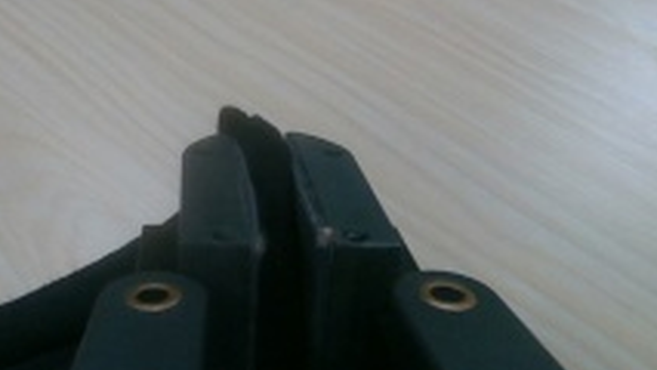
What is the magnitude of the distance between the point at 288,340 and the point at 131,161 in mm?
181

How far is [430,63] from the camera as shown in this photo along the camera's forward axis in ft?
0.96

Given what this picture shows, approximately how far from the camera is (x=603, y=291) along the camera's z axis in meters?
0.24

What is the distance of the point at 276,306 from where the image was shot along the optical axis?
0.09 m

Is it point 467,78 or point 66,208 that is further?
point 467,78

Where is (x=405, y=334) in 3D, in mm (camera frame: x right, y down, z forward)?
(7, 15, 72)

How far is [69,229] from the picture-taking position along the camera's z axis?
23.2 cm

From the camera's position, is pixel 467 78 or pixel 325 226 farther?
pixel 467 78

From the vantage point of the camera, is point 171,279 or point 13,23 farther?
point 13,23

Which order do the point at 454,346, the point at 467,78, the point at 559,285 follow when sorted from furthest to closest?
the point at 467,78
the point at 559,285
the point at 454,346

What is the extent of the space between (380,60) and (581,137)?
0.268 feet

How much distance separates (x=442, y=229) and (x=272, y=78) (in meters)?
0.09

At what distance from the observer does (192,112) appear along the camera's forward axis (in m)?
0.27

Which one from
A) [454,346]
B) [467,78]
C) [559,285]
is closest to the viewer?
[454,346]

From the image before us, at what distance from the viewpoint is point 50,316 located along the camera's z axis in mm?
78

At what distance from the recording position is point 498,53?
298 millimetres

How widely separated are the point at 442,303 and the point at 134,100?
0.722 feet

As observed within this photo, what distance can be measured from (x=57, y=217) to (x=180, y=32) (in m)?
0.11

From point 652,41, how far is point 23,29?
27.7 centimetres

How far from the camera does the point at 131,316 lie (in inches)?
2.62

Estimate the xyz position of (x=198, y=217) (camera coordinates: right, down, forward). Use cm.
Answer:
(-1.6, 0.4, 8.3)

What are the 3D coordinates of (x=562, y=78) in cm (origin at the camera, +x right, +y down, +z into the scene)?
(9.3, -4.4, 29.2)

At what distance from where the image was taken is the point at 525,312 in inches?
9.02
